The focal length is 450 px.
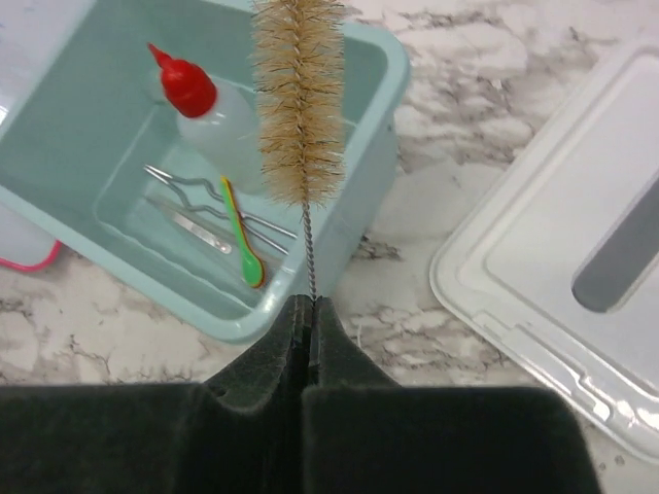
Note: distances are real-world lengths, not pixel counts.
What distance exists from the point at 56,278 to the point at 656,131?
0.577m

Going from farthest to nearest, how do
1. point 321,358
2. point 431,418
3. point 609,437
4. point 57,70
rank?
point 57,70 → point 609,437 → point 321,358 → point 431,418

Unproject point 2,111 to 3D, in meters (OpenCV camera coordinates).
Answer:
(-0.322, -0.133, 0.436)

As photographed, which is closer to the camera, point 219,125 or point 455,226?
point 219,125

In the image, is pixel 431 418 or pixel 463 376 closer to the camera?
pixel 431 418

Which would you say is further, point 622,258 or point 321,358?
point 622,258

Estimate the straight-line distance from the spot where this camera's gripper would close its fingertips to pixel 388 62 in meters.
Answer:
0.183

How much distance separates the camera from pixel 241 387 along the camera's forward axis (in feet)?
0.247

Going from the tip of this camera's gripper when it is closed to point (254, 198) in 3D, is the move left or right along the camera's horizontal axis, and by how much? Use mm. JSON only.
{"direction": "left", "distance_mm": 68}

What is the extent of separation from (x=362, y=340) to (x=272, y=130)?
269 mm

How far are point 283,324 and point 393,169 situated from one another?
0.299 meters

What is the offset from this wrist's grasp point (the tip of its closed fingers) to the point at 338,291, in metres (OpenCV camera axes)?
(0.013, 0.019, 0.238)

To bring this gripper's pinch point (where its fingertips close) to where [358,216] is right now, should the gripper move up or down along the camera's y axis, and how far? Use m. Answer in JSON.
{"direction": "up", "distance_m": 0.043}

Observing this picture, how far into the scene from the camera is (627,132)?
34.9cm

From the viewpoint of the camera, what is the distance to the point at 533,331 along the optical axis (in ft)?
1.064

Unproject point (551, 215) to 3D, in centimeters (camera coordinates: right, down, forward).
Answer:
(17.2, -2.4, 34.4)

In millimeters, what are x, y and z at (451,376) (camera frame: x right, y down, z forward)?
(94, 100, 344)

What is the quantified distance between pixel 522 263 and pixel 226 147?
0.823ft

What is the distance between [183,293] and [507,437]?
0.264 m

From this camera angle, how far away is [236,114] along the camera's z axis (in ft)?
1.142

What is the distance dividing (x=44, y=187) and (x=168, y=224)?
0.111 m

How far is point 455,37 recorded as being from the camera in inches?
17.11

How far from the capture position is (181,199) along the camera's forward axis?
45.6cm

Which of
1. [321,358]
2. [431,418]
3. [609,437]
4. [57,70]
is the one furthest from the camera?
[57,70]

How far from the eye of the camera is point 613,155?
0.346 metres

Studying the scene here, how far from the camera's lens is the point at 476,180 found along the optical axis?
38.5cm

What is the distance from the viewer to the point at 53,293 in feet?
1.548
